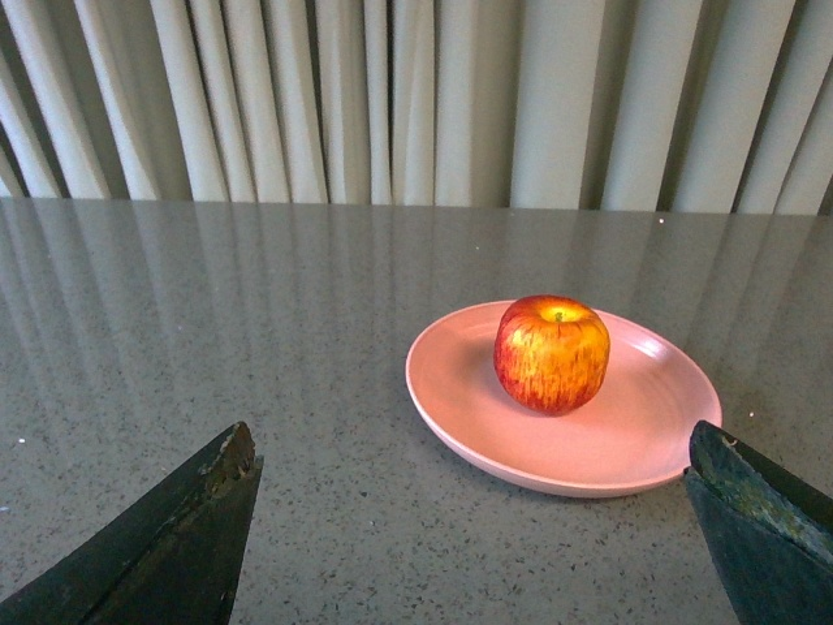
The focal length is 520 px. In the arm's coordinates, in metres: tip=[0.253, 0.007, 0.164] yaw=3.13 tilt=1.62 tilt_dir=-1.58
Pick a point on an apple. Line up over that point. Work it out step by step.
Apple: pixel (552, 354)
Going straight down, the gripper lands: below the picture
Gap right in the picture ≈ 0.073 m
Gap up in the picture ≈ 0.178 m
Picture right, in the arm's axes = (cos(yaw), sin(yaw)) = (cos(3.13), sin(3.13)) = (-1.000, 0.012)
Picture up, in the arm's axes = (-sin(yaw), cos(yaw)) = (-0.012, -1.000)
Move = gap right × picture right + gap up × picture up = 0.073 × (-1.000, 0.012) + 0.178 × (-0.012, -1.000) = (-0.075, -0.177) m
Target = tip + move = (0.253, 0.007) + (-0.075, -0.177) = (0.178, -0.170) m
Distance to move = √((-0.075)² + (-0.177)²) = 0.192 m
Lined up to begin with (within 0.02 m)? 0.192 ≥ 0.02, so no
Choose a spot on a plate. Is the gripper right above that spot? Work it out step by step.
Plate: pixel (625, 451)
Going straight down, the gripper lands: below the picture
Gap right in the picture ≈ 0.121 m
Gap up in the picture ≈ 0.157 m
Picture right, in the arm's axes = (cos(yaw), sin(yaw)) = (cos(3.13), sin(3.13)) = (-1.000, 0.012)
Picture up, in the arm's axes = (-sin(yaw), cos(yaw)) = (-0.012, -1.000)
Move = gap right × picture right + gap up × picture up = 0.121 × (-1.000, 0.012) + 0.157 × (-0.012, -1.000) = (-0.123, -0.156) m
Target = tip + move = (0.253, 0.007) + (-0.123, -0.156) = (0.130, -0.149) m
Distance to move = √((-0.123)² + (-0.156)²) = 0.199 m
Lined up (within 0.02 m)? 0.199 ≥ 0.02, so no
